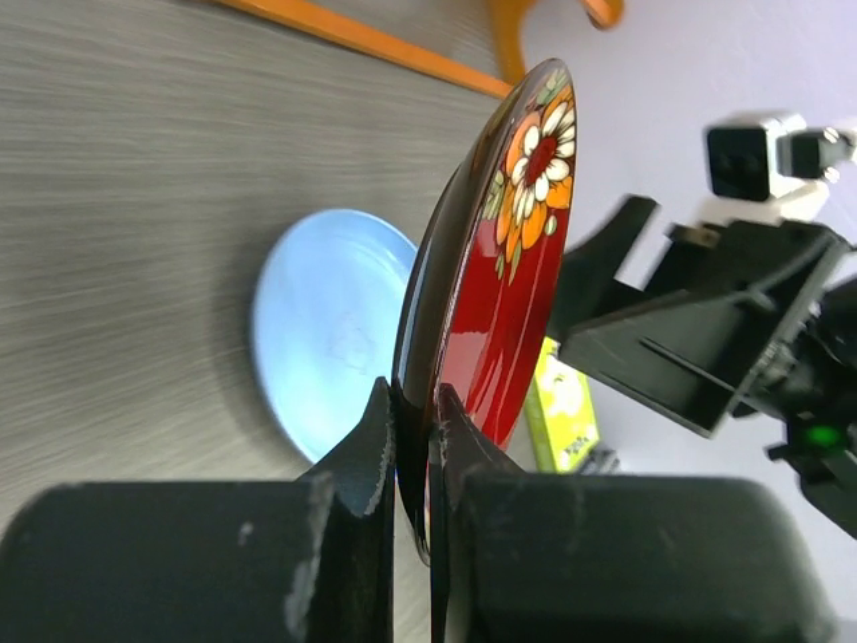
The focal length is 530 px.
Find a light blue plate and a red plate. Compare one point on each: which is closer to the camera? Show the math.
Light blue plate: pixel (338, 271), depth ~ 39.2 cm
Red plate: pixel (486, 268), depth ~ 17.3 cm
Depths: 17.3 < 39.2
Answer: red plate
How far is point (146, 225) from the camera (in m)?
0.290
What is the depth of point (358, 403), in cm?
39.1
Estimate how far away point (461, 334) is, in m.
0.168
